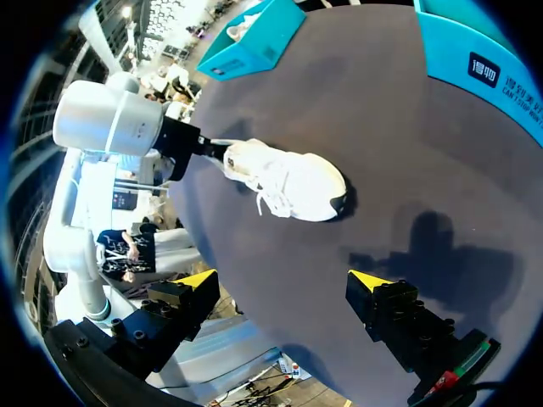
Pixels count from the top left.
**How far back from the lens is the point at (211, 320)? I need it in millimeters.**
666 mm

**Is distance camera to the point at (262, 342) smaller than 300 mm? (yes/no)**
no

**Out of the point at (257, 263) and the point at (147, 166), which is closer in?**
the point at (257, 263)

**Which one is more distant from the lens: the point at (288, 114) or the point at (391, 163)?**
the point at (288, 114)

**Depth to the point at (397, 97), please. I need it in millimeters.**
212 mm

